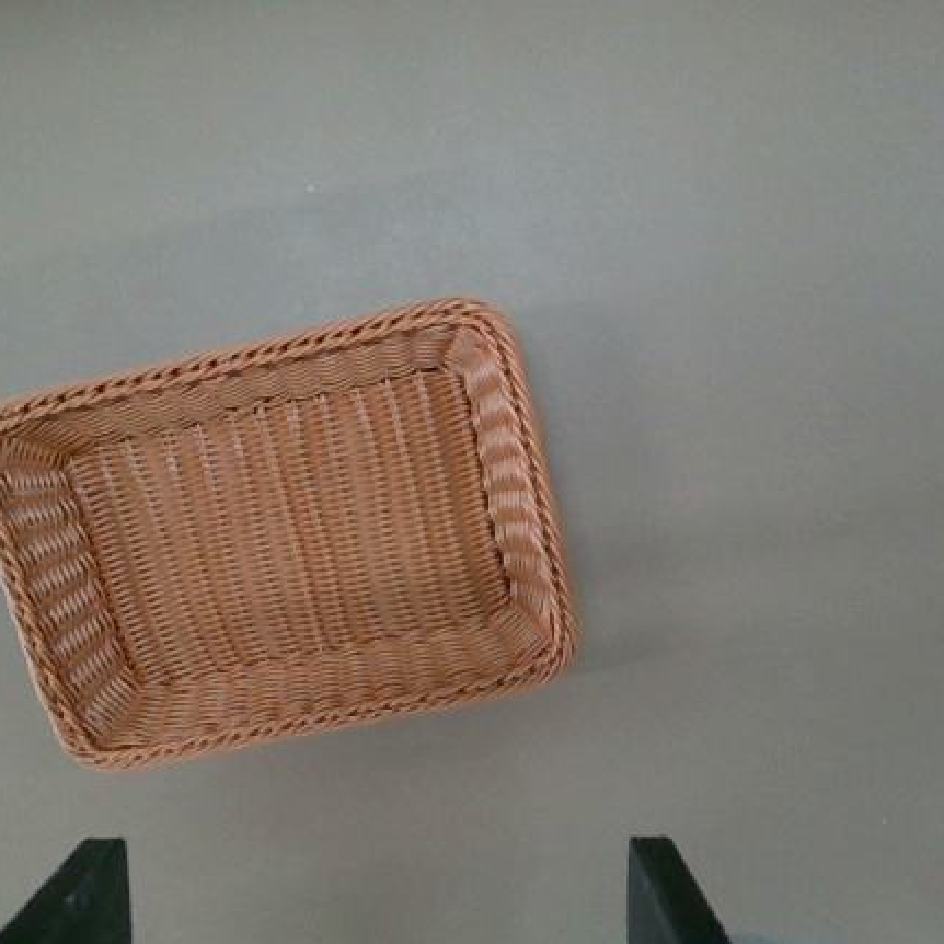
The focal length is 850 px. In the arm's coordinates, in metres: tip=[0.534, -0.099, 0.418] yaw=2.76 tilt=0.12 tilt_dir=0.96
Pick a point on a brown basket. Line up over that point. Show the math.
Brown basket: pixel (292, 535)
Where the gripper would land: (435, 502)
Offset right in the picture: about -0.098 m
Offset up in the picture: about -0.021 m
Picture right, in the arm's axes = (cos(yaw), sin(yaw)) = (cos(2.76), sin(2.76)) = (-0.928, 0.372)
Picture up, in the arm's axes = (-sin(yaw), cos(yaw)) = (-0.372, -0.928)
Move = offset right * picture right + offset up * picture up = -0.098 * (-0.928, 0.372) + (-0.021) * (-0.372, -0.928) = (0.099, -0.017) m
Target = tip + move = (0.534, -0.099) + (0.099, -0.017) = (0.633, -0.116) m
Length of the move = sqrt(0.099^2 + (-0.017)^2) = 0.100 m
Lined up before the move (within 0.02 m)? 0.100 >= 0.02, so no
